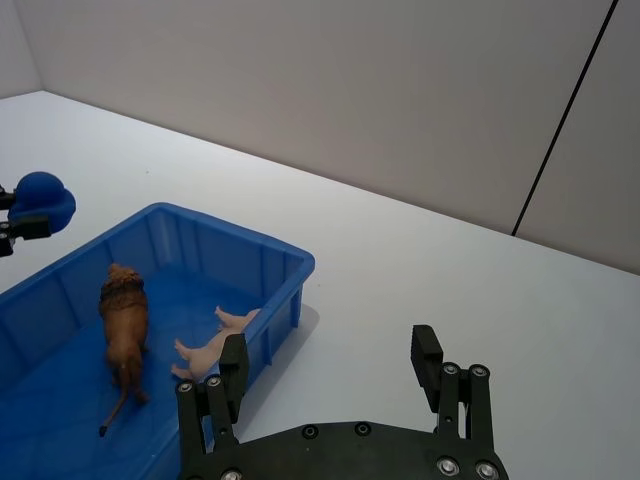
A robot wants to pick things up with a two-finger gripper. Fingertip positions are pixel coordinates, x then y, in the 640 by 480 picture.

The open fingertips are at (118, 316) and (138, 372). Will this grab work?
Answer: No

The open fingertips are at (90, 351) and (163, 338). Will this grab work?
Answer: Yes

